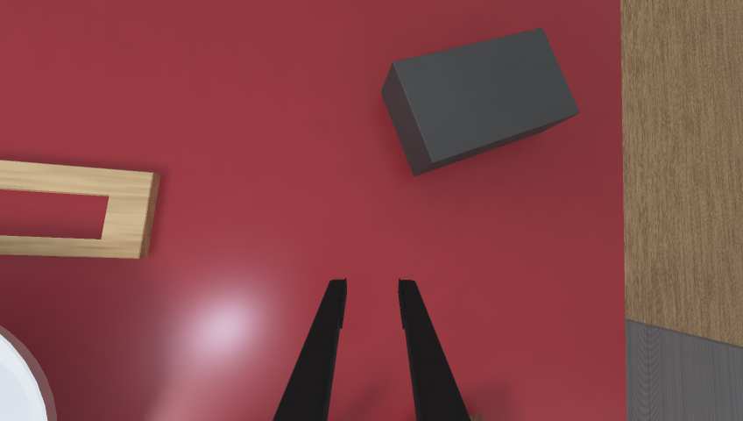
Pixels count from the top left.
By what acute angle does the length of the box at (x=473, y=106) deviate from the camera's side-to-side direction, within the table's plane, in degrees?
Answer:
21 deg
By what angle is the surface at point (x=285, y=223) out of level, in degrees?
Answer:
0 deg
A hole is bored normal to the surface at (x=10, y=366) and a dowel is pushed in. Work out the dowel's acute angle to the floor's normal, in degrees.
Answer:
32 deg
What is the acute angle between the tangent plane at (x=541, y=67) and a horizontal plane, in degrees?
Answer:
0 deg
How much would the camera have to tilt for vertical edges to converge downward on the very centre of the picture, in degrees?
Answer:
13 deg
